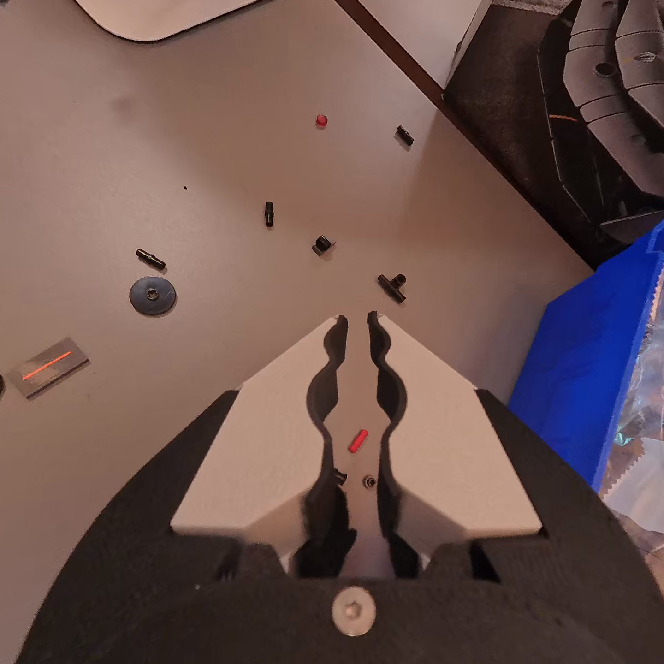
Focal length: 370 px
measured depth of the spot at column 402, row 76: 13 inches
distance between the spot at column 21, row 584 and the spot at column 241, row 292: 7 inches
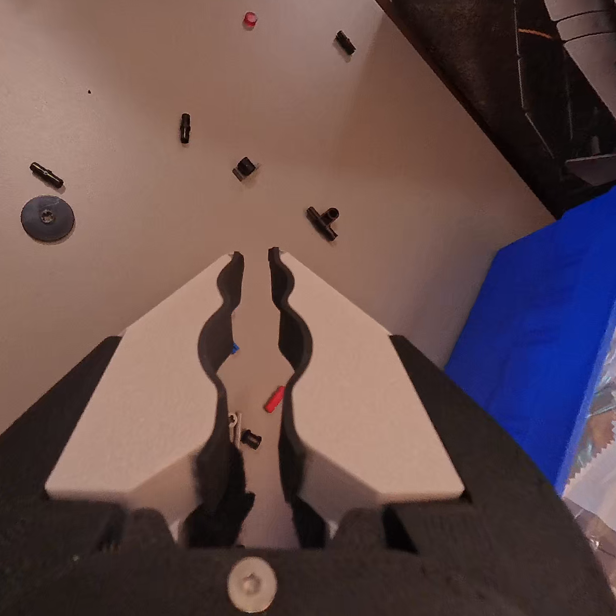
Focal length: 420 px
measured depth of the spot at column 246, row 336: 9 inches
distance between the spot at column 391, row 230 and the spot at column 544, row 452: 6 inches
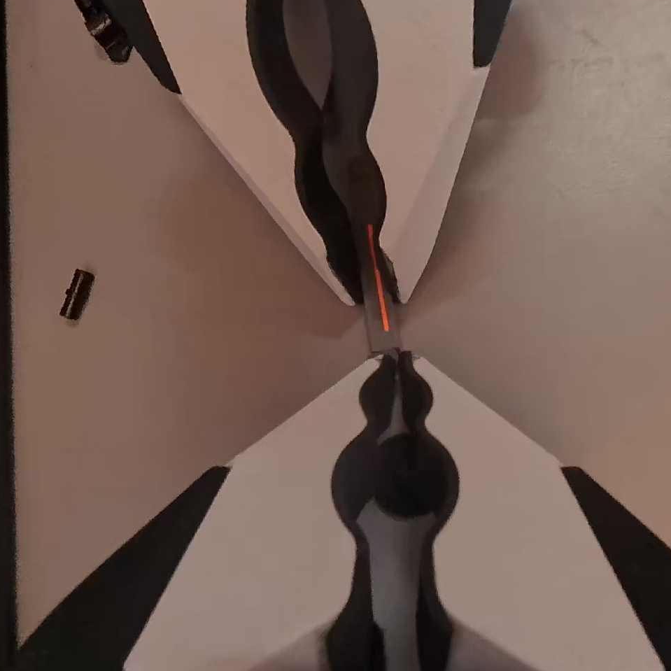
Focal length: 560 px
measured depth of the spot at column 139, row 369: 7 inches
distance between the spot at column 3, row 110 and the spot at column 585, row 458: 9 inches
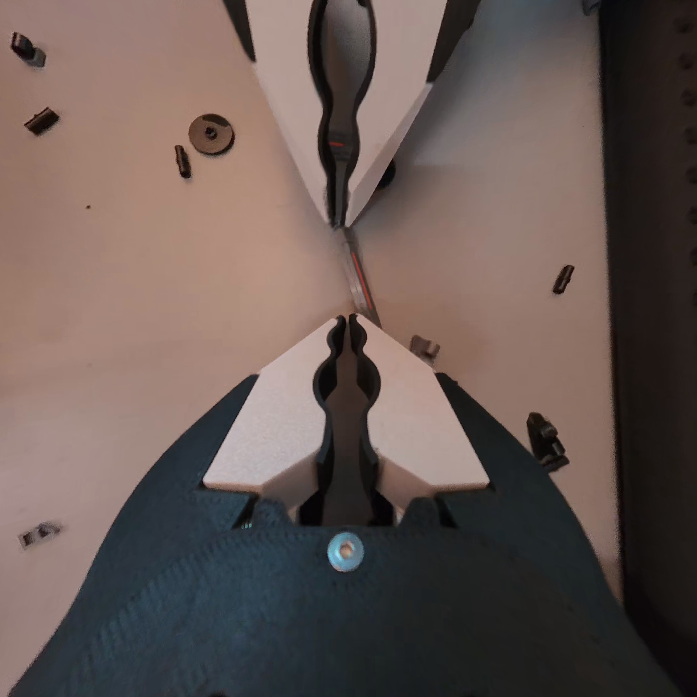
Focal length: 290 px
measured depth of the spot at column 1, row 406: 6 inches
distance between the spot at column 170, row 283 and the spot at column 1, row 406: 4 inches
